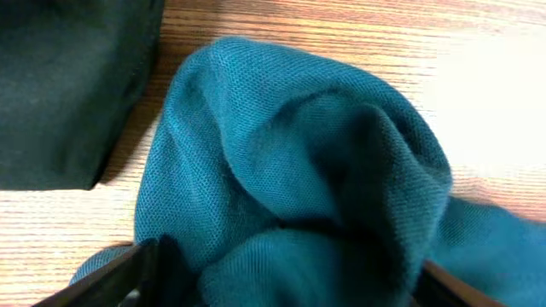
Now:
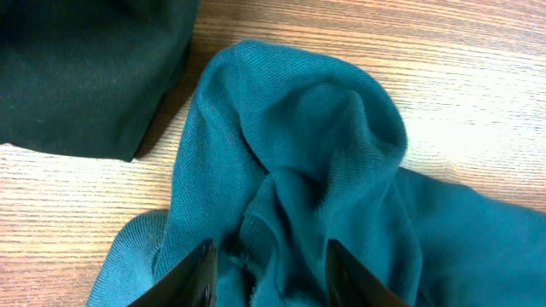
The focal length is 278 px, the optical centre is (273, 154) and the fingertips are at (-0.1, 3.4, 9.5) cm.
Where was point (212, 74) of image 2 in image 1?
[184, 82]
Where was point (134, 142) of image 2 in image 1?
[88, 171]
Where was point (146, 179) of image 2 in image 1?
[115, 207]
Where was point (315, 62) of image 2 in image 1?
[315, 68]
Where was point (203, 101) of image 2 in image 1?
[173, 117]
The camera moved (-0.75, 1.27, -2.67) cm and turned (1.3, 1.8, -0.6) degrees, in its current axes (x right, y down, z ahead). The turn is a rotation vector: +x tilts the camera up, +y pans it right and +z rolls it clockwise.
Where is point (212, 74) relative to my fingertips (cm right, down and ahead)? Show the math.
Same point in image 1: (184, 82)
Lens distortion: small
Corrected for the turn = (184, 82) rotated by (-1.3, -1.8, 0.6) degrees = (176, 87)
Parallax in x = 176 - 212 = -36 px
Pixels from centre = 176 - 273 = -97 px
Depth = (focal length * move right - pixels from centre * move ahead) / parallax = (278 * (-0.75) - (-97) * (-2.67)) / (-36) = (-208.5 - 258.99) / (-36) = -467.49 / (-36) = 13.0 cm
Right of the camera = (x - centre x) * depth / focal length = (212 - 273) * 13.0 / 278 = -2.9 cm
Down from the camera = (y - centre y) * depth / focal length = (74 - 154) * 13.0 / 278 = -3.7 cm
Offset = (right, down, depth) - fingertips = (-2.9, -3.7, 13.0) - (-0.1, 3.4, 9.5) = (-2.8, -7.1, 3.5) cm
Is that point where the fingertips would close? no
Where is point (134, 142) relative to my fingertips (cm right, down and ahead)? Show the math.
Same point in image 1: (88, 171)
Lens distortion: small
Corrected for the turn = (88, 171) rotated by (-1.3, -1.8, 0.6) degrees = (75, 176)
Parallax in x = 75 - 134 = -59 px
Pixels from centre = 75 - 273 = -198 px
Depth = (focal length * move right - pixels from centre * move ahead) / parallax = (278 * (-0.75) - (-198) * (-2.67)) / (-59) = (-208.5 - 528.66) / (-59) = -737.16 / (-59) = 12.5 cm
Right of the camera = (x - centre x) * depth / focal length = (134 - 273) * 12.5 / 278 = -6.2 cm
Down from the camera = (y - centre y) * depth / focal length = (142 - 154) * 12.5 / 278 = -0.5 cm
Offset = (right, down, depth) - fingertips = (-6.2, -0.5, 12.5) - (-0.1, 3.4, 9.5) = (-6.1, -3.9, 3.0) cm
Is that point where the fingertips would close? no
